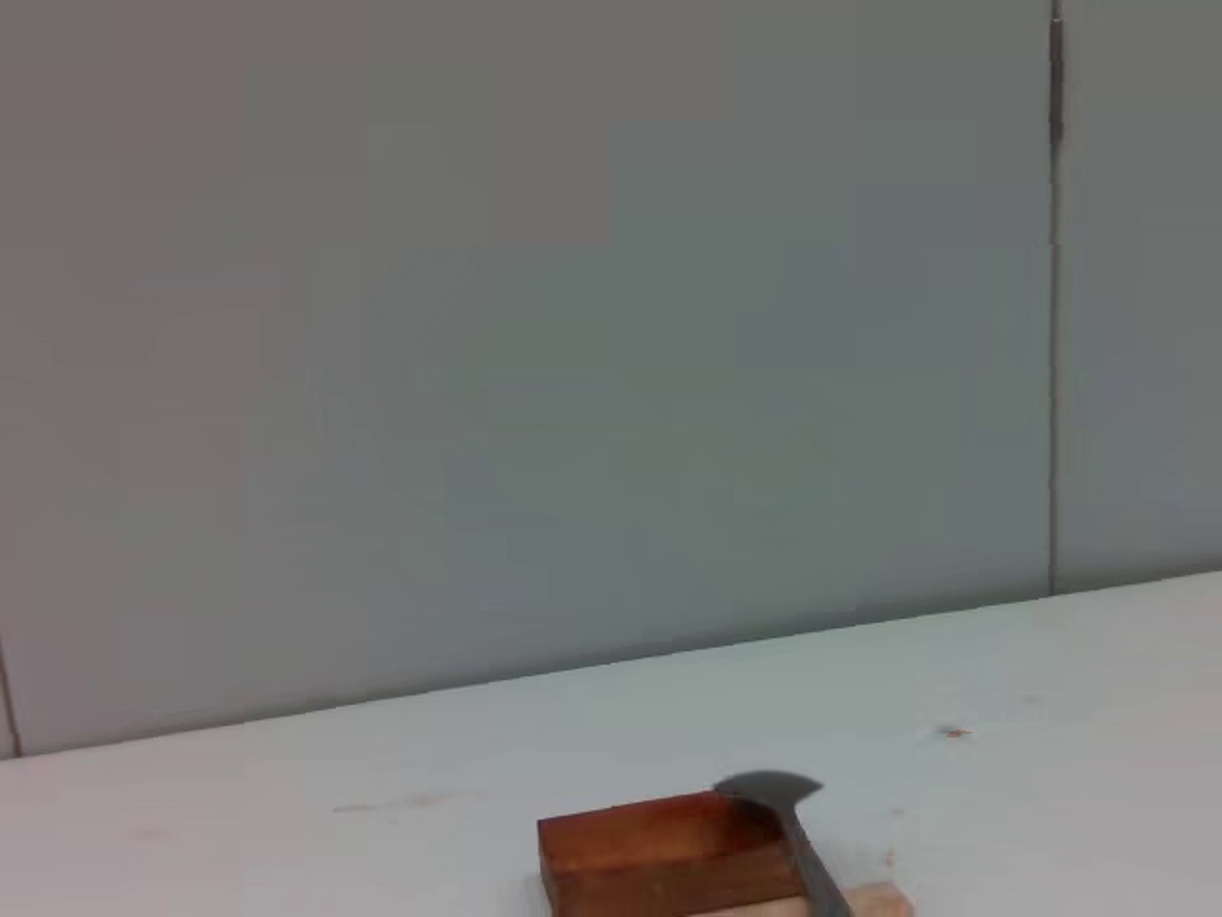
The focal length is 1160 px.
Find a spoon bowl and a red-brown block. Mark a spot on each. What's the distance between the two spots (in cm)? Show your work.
Spoon bowl: pixel (772, 788), depth ≈ 32.2 cm
Red-brown block: pixel (667, 856), depth ≈ 28.4 cm
Difference in the image plane ≈ 3.2 cm
Depth difference = 32.2 - 28.4 = 3.8 cm
Straight-line distance = sqrt(difference in the image plane^2 + depth difference^2) = sqrt(3.2^2 + 3.8^2) = 5.0 cm
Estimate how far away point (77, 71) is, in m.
0.37
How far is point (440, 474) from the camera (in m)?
0.42
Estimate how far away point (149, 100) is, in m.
0.37
